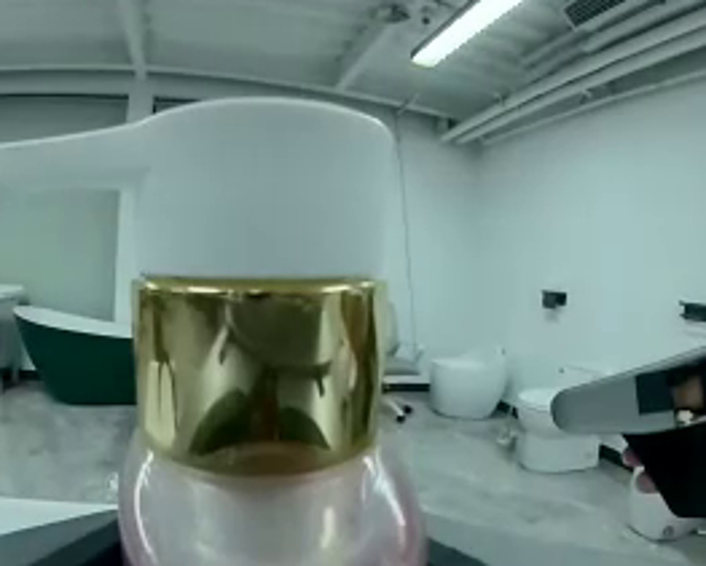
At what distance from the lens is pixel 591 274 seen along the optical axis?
296.6 cm

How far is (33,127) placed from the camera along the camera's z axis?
8.946ft

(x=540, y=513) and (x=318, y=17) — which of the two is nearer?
(x=540, y=513)

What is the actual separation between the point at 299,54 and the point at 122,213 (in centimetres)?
200.5

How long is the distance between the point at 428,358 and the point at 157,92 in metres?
3.589

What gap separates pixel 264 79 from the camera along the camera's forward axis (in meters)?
3.219

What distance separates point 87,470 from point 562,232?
11.950 ft

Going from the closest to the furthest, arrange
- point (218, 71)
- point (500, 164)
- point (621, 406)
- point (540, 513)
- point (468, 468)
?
1. point (621, 406)
2. point (540, 513)
3. point (468, 468)
4. point (218, 71)
5. point (500, 164)

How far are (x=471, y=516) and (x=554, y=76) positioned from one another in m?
2.906

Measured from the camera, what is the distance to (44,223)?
279.5 centimetres

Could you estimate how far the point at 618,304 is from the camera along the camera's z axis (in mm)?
2745

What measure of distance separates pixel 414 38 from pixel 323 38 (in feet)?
2.259

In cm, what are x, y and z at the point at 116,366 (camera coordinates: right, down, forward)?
(-160.1, 56.7, 241.1)

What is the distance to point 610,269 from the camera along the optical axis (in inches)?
111.28

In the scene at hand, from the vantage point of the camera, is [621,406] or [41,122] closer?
[621,406]

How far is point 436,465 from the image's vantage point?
2.356 meters

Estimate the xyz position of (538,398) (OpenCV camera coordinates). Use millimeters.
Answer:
(1198, 706, 2523)

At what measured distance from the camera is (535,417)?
7.898 feet

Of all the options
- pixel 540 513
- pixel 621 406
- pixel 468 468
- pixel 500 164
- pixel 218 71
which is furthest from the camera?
pixel 500 164

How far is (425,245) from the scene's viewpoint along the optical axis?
411.2cm

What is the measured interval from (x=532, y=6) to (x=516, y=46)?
506 millimetres

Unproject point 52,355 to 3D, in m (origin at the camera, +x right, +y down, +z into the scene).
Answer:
(-2.006, 0.475, 2.207)

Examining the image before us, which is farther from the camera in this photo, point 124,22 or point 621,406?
point 124,22
